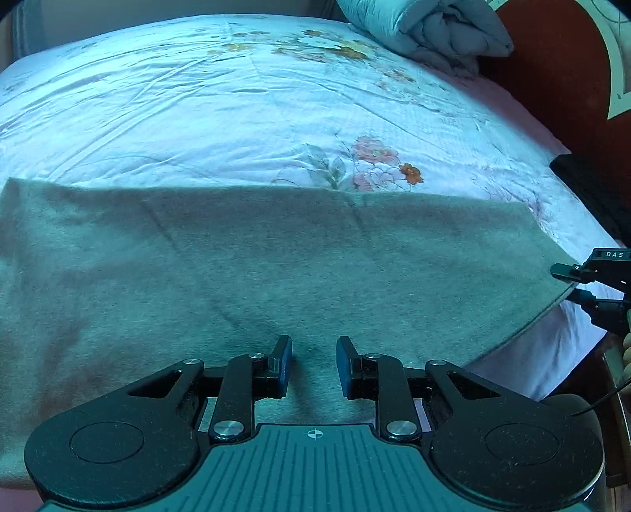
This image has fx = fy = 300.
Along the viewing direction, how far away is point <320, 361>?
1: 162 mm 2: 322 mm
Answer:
1
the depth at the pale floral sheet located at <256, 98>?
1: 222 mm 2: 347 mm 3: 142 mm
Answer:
2
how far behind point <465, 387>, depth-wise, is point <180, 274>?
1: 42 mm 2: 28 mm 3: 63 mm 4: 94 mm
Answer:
4
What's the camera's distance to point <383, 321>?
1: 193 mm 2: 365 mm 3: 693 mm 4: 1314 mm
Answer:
1
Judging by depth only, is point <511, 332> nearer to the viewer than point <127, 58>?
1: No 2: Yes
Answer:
2
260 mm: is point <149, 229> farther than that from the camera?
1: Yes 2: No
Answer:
2
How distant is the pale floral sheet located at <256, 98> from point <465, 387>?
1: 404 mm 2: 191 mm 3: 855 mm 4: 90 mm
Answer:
1
